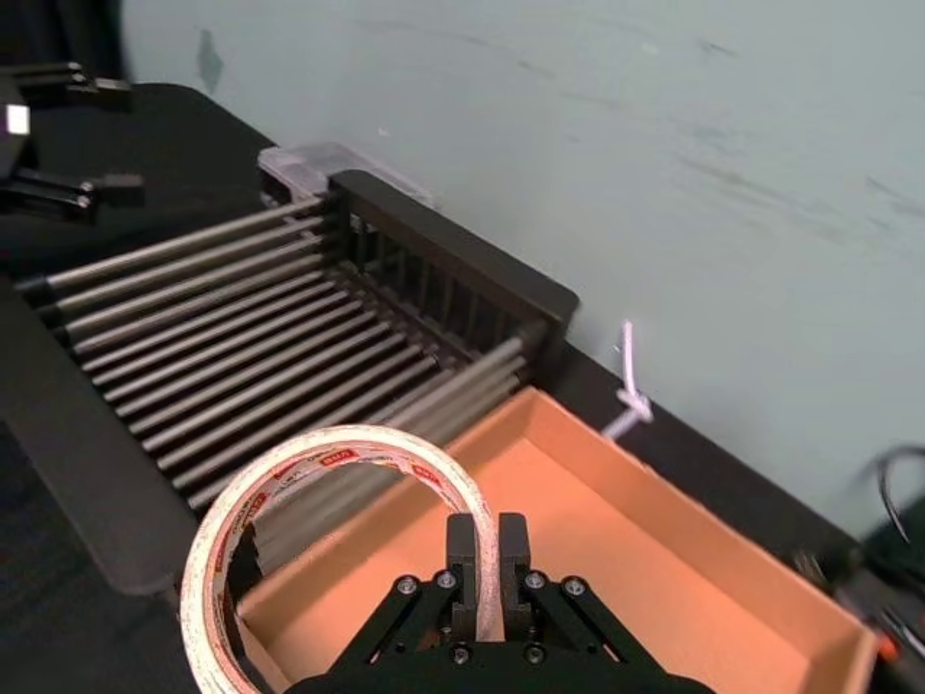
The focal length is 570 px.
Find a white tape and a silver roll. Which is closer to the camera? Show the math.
White tape: at (304, 459), depth: about 18.9 cm
Silver roll: at (168, 249), depth: about 33.9 cm
Depths: 18.9 < 33.9
Answer: white tape
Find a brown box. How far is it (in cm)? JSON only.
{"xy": [724, 615], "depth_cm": 28.8}
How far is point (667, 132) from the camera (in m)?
0.331
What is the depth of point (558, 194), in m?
0.404
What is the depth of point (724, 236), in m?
0.331
